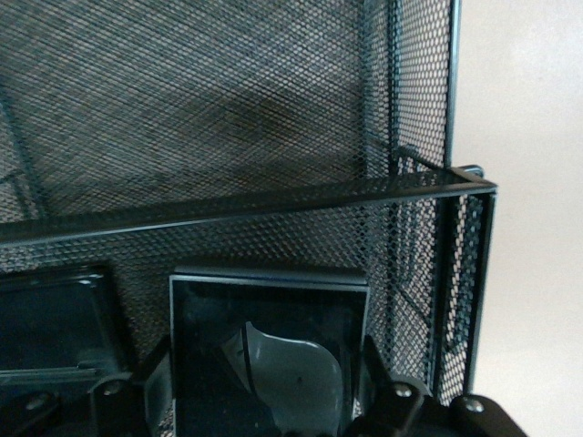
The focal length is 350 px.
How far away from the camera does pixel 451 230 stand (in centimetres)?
14.5

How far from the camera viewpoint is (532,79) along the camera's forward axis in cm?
26.7

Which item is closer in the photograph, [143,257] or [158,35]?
[143,257]

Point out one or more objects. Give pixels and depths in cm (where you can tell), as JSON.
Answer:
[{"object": "mesh wall", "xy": [419, 191]}, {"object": "small black flip phone", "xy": [270, 355], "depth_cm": 13.9}]

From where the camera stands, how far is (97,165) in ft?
0.81

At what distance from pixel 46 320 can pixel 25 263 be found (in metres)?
0.03

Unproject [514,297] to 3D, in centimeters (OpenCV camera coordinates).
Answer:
(21.2, 7.4, 33.6)

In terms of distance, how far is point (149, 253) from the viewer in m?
0.17

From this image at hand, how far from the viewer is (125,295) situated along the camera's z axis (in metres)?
0.17

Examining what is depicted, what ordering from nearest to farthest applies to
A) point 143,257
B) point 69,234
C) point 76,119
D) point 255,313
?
point 69,234
point 255,313
point 143,257
point 76,119

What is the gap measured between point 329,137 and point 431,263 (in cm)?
13.1

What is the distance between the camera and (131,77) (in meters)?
0.23

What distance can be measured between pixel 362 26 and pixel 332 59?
28 mm

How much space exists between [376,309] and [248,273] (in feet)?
0.55

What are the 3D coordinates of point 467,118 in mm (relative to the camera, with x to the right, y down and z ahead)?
(135, -79, 272)

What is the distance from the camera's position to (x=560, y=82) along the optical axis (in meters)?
0.27

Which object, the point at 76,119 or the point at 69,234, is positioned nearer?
the point at 69,234

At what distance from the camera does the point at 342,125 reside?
0.845 feet
